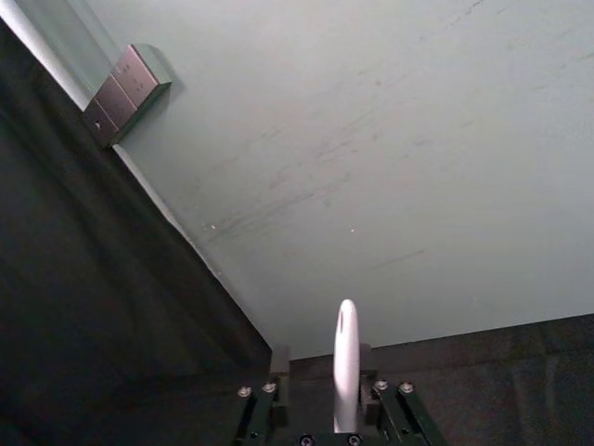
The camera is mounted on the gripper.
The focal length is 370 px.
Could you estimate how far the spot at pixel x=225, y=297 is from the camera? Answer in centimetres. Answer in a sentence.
From the lens, the spot at pixel x=225, y=297 is about 94.2 centimeters away.

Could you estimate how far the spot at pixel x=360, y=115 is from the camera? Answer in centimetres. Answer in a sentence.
From the lens, the spot at pixel x=360, y=115 is about 61.2 centimeters away.

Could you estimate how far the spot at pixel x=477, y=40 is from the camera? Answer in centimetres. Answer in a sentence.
From the lens, the spot at pixel x=477, y=40 is about 49.8 centimeters away.

